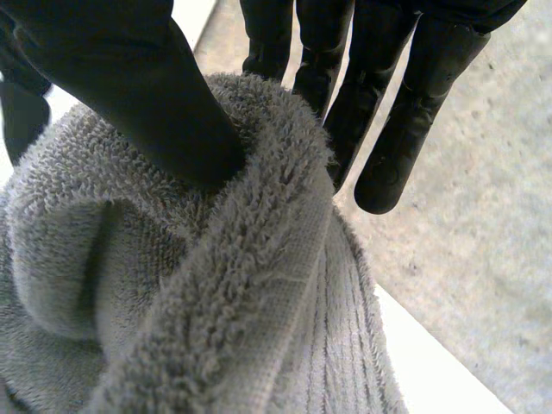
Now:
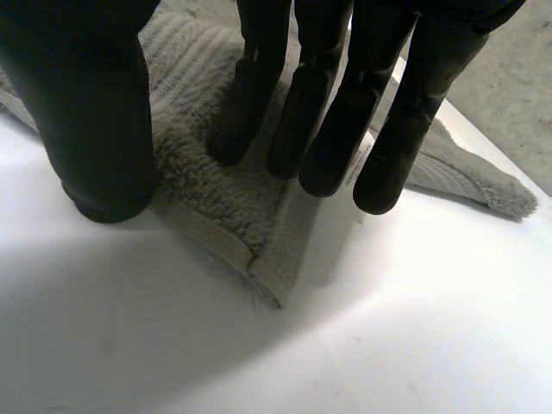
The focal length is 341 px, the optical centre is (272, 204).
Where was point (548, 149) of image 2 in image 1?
[412, 288]
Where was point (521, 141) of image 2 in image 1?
[394, 281]
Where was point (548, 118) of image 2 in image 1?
[408, 265]
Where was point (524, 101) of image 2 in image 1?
[391, 252]
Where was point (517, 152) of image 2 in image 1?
[393, 289]
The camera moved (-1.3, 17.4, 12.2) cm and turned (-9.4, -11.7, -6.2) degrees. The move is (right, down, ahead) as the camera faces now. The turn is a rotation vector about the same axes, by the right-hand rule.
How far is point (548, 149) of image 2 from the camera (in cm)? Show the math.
In image 1: (412, 288)
Lens distortion: small
With the camera's turn undone = (412, 288) rotated by (9.4, 11.7, 6.2) degrees = (488, 256)
Shift in y = 256 − 149 = 107 px
Pixels from centre = 256 − 204 = 52 px
Depth = (focal length × move down − pixels from centre × move ahead) ÷ shift = (341 × 17.4 − 52 × 12.2) ÷ 107 = (5933.4 − 634.4) ÷ 107 = 5299 ÷ 107 = 49.5 cm
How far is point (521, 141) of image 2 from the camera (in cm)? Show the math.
In image 1: (394, 281)
Lens distortion: small
With the camera's turn undone = (394, 281) rotated by (9.4, 11.7, 6.2) degrees = (468, 246)
Shift in y = 246 − 141 = 105 px
Pixels from centre = 246 − 204 = 42 px
Depth = (focal length × move down − pixels from centre × move ahead) ÷ shift = (341 × 17.4 − 42 × 12.2) ÷ 105 = (5933.4 − 512.4) ÷ 105 = 5421 ÷ 105 = 51.6 cm
